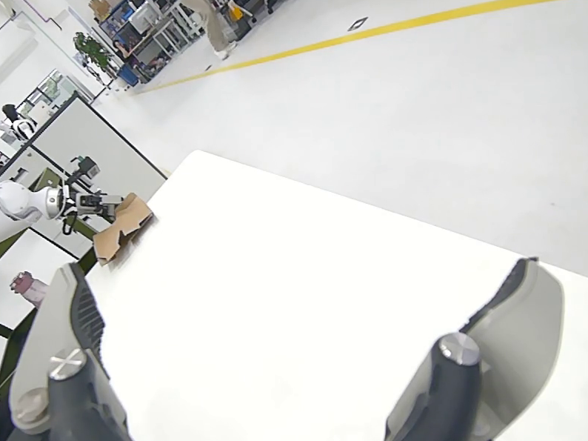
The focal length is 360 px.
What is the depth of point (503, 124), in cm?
115.5
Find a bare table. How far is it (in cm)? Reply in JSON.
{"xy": [292, 224], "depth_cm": 45.9}
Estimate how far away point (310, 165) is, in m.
1.69
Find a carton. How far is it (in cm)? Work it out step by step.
Position in the image: (124, 224)
Opposite edges: (95, 253), (143, 201)
Size in the image = sqrt((143 - 95)^2 + (253 - 201)^2) = 71 px
Physical size ≈ 15.6 cm
Distance from the camera = focal length * physical size / size in the image = 360 * 15.6 / 71 = 79.1 cm
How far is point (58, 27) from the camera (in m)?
4.88
